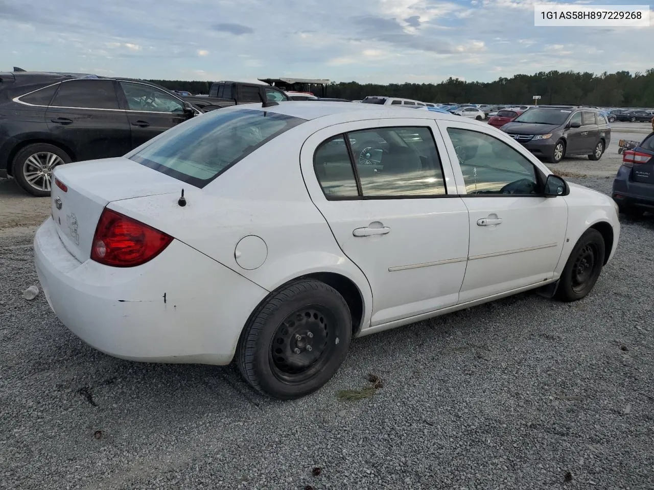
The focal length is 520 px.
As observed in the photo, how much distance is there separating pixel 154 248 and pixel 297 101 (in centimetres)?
183

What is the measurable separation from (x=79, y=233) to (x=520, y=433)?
2504 mm

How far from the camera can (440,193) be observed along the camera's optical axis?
3.33 m

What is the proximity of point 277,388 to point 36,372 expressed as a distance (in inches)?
57.1

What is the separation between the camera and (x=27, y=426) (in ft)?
8.36

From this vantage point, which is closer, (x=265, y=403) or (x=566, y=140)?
(x=265, y=403)

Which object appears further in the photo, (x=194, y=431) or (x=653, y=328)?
(x=653, y=328)

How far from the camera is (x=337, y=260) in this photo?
110 inches

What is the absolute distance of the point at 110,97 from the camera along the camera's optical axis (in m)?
8.15

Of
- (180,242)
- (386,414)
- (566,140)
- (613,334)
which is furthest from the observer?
(566,140)

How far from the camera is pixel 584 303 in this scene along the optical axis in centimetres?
457

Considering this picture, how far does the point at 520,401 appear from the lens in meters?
3.01

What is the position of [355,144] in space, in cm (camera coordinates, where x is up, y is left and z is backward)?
(60, -17, -306)

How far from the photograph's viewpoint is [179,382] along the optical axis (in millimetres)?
3031

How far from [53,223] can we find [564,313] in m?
3.90

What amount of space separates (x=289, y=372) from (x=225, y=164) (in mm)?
1202

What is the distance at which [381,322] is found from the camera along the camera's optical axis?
3.19m

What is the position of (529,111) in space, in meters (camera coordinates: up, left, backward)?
(4.23, -6.39, -16.30)

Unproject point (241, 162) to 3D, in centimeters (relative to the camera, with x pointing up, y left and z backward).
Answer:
(44, 45, -272)

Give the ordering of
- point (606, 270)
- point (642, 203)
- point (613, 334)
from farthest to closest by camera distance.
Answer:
point (642, 203)
point (606, 270)
point (613, 334)

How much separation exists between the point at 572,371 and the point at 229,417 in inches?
87.6

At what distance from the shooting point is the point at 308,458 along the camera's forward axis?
2453 millimetres

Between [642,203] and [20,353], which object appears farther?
[642,203]
